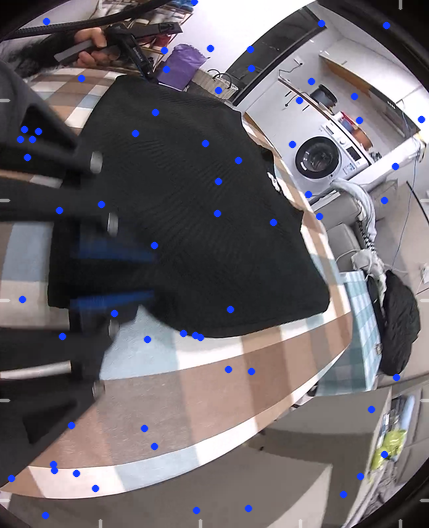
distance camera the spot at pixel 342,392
about 679 mm
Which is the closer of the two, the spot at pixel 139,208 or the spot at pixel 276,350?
the spot at pixel 139,208
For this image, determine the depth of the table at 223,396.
about 148 mm
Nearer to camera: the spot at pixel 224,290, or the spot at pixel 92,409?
the spot at pixel 92,409
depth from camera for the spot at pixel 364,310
about 815 mm
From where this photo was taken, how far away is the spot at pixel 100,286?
about 115 mm
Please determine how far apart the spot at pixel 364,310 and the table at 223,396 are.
about 1095 mm
